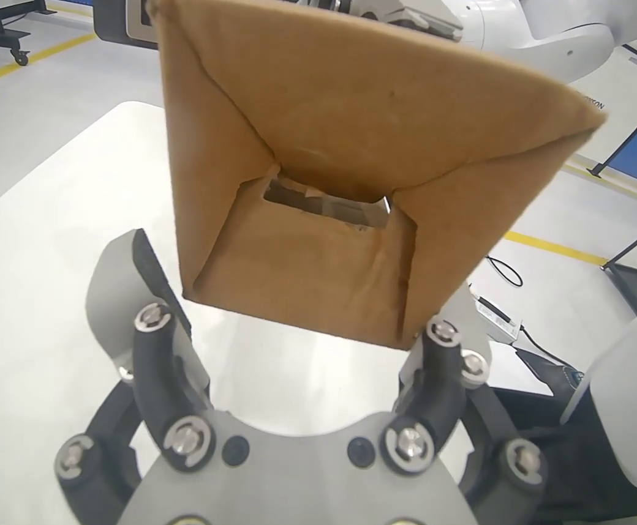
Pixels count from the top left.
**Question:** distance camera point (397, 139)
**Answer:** 6.2cm.

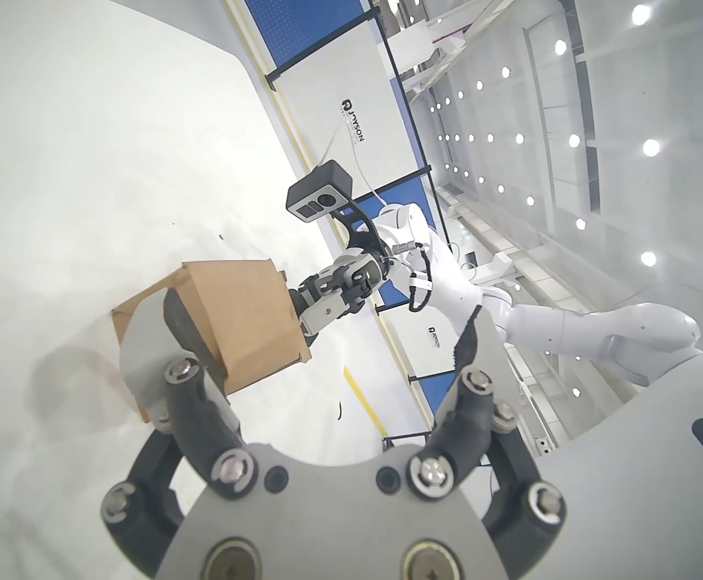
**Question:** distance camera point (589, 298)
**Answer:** 467.8cm.

